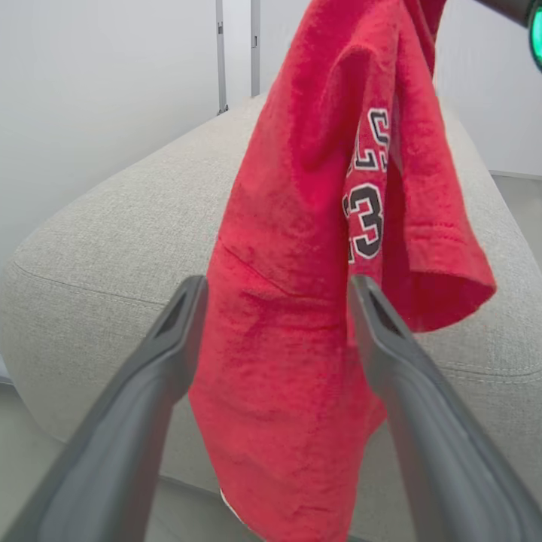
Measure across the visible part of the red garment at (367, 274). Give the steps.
Physical size ≈ 12.2 cm
Edges: (221, 229), (477, 308)
Size in the image = sqrt((477 - 221)^2 + (308 - 229)^2) = 268 px
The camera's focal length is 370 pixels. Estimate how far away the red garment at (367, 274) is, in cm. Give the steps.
Distance = focal length * physical size / size in the image = 370 * 12.2 / 268 = 16.8 cm
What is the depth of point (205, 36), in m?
1.16
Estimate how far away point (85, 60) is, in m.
0.70
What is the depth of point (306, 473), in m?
0.17
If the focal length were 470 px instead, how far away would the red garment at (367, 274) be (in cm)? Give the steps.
Distance = focal length * physical size / size in the image = 470 * 12.2 / 268 = 21.4 cm
